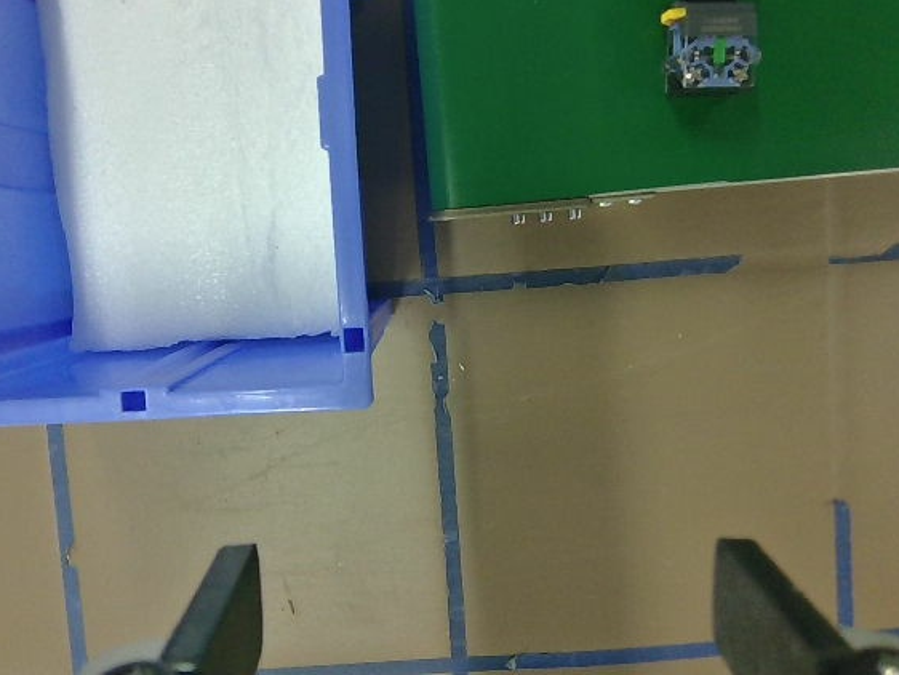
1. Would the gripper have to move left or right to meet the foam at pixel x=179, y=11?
left
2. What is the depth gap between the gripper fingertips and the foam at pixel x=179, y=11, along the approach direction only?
roughly 0.267 m
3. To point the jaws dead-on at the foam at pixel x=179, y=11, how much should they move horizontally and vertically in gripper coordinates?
0.148 m to the left; 0.183 m up
